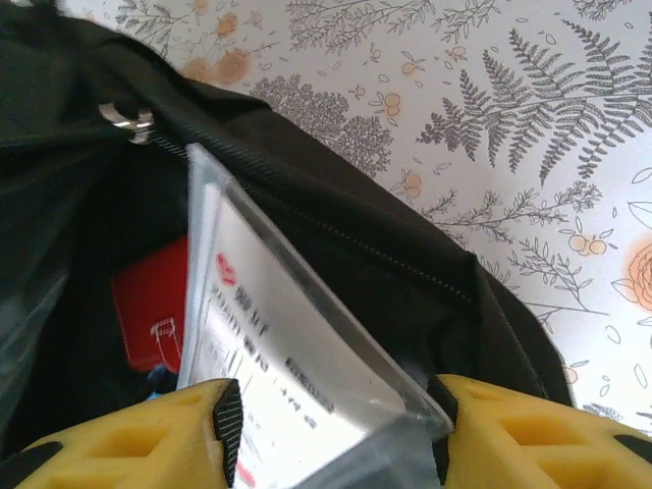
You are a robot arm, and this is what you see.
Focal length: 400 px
<question>checking depth order, point (193, 34) or point (357, 156) nearer the camera?</question>
<answer>Point (357, 156).</answer>
<question>Estimate, in the real 3D scene, the distance from point (616, 206) to point (607, 147).</question>
<answer>~3.5cm.</answer>
<question>Guess how far point (616, 206) is from the lens.</question>
<answer>~22.6cm.</answer>
<question>For this image, is the camera closer to point (120, 85) or not, when compared with point (607, 147)? Write 1 for yes and 0 for no.</question>
<answer>1</answer>
